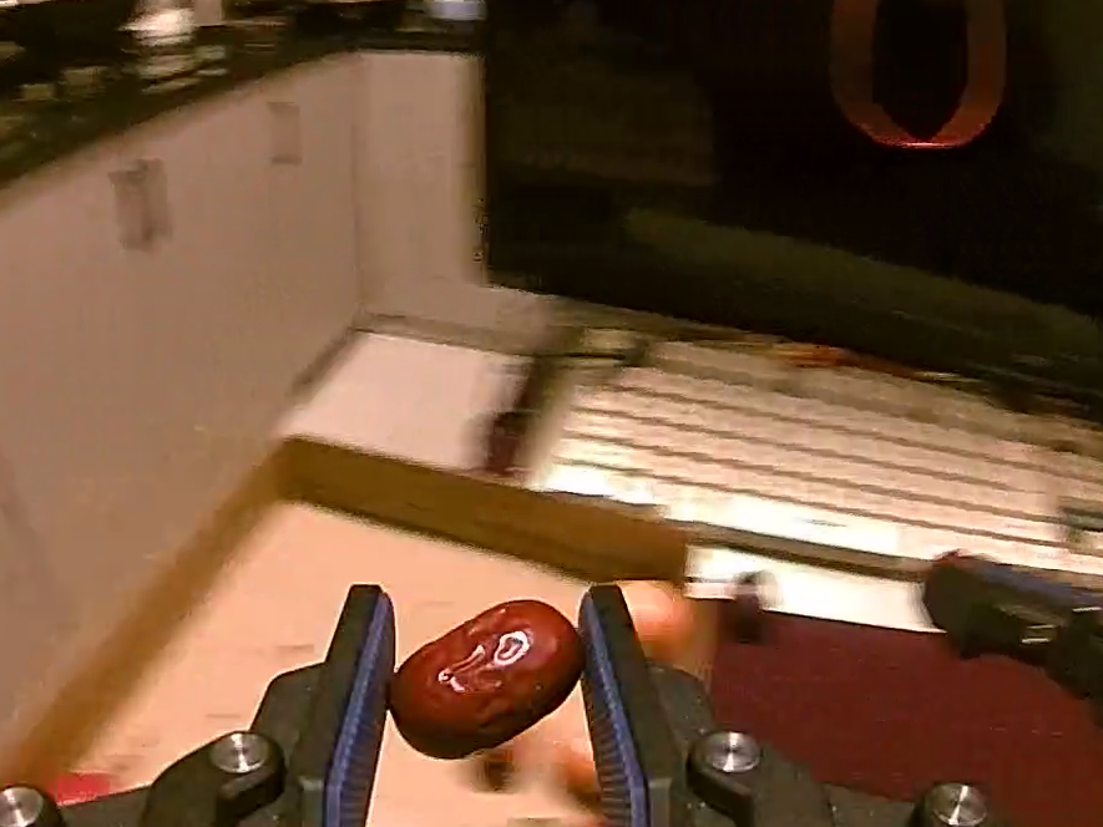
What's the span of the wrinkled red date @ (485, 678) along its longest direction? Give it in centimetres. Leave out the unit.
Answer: 2.9
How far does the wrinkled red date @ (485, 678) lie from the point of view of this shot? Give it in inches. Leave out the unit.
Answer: 3.9
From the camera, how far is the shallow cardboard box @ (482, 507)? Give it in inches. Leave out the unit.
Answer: 13.1
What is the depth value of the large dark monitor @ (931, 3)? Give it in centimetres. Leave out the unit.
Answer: 28.2
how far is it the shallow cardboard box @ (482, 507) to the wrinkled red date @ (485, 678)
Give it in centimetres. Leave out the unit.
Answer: 23.3
